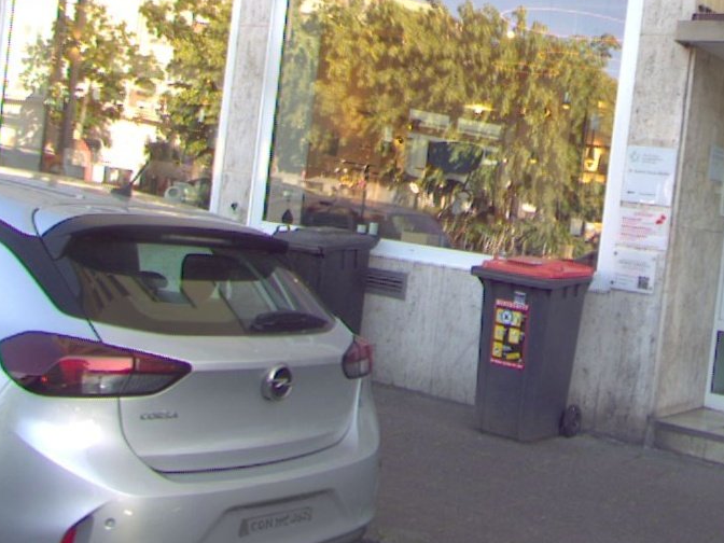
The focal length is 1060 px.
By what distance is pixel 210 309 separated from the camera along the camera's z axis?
351 centimetres

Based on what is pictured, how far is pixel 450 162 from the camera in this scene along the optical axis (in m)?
30.7

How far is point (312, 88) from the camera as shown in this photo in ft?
29.5

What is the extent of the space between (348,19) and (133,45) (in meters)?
7.96

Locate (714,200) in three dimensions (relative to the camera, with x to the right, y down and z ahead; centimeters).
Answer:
(233, -44, 676)

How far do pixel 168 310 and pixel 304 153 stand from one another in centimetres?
570

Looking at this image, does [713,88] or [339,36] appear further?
[339,36]

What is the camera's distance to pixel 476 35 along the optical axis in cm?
1631

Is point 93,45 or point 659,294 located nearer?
point 659,294

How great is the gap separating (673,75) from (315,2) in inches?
140

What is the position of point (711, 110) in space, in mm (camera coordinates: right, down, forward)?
(2269, -1004, 6616)

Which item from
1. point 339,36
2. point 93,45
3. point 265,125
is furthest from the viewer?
point 93,45

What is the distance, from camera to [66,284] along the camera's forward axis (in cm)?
331

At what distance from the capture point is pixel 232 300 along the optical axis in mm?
3675

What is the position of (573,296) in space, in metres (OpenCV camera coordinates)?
(1.36, 0.16, 6.68)

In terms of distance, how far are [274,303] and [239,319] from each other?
0.53m

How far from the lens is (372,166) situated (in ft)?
50.2

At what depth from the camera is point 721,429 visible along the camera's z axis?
6815 millimetres

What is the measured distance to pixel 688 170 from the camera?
6.42 m

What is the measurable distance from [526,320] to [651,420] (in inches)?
41.5

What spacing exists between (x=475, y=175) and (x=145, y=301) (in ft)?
88.9

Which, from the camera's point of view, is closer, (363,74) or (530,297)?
(530,297)

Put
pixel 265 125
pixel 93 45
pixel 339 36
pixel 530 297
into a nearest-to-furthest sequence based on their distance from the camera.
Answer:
pixel 530 297
pixel 265 125
pixel 339 36
pixel 93 45
